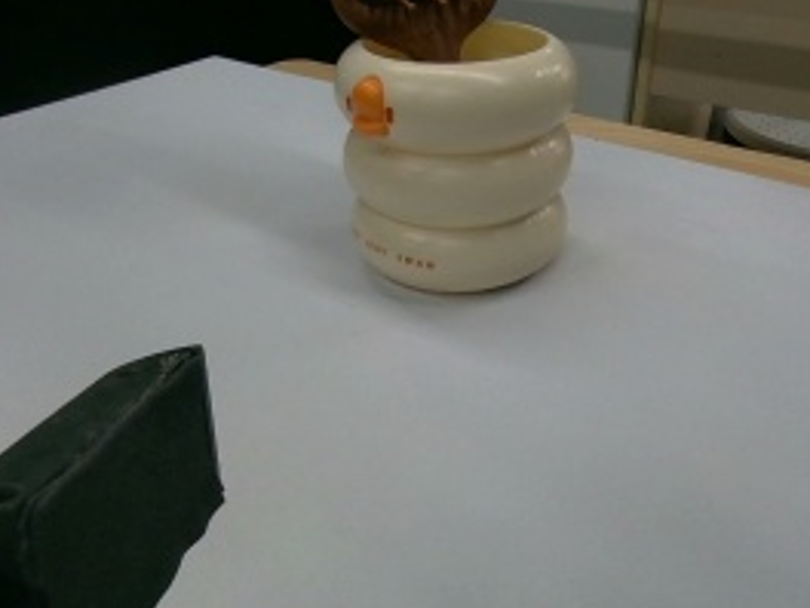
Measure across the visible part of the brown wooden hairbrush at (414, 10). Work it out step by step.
Real size: about 7.0 cm
Edges: (335, 10), (492, 10)
Size in the image = 492 - 335 = 157 px
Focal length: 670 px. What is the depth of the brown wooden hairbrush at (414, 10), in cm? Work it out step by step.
Depth = focal length * real size / size in the image = 670 * 7.0 / 157 = 29.9 cm
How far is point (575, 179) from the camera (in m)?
0.406
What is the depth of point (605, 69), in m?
1.469
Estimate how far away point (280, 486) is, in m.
0.216
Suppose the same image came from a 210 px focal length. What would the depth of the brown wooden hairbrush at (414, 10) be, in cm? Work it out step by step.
Depth = focal length * real size / size in the image = 210 * 7.0 / 157 = 9.4 cm
